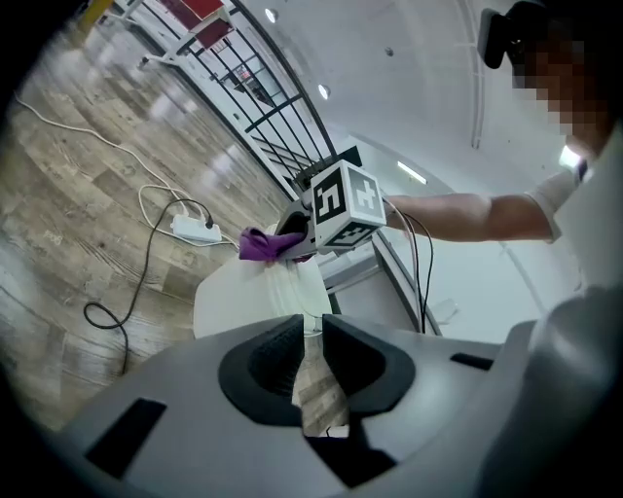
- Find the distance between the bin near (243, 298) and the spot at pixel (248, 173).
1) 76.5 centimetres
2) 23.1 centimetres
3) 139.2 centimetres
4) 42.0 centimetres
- 3
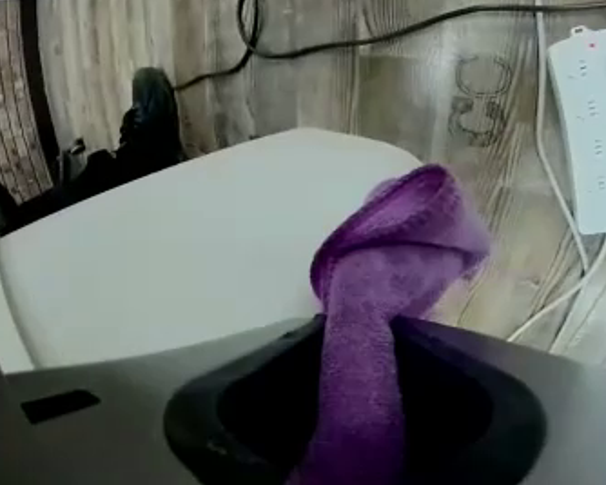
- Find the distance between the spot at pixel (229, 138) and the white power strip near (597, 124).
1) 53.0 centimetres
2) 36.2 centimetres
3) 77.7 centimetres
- 1
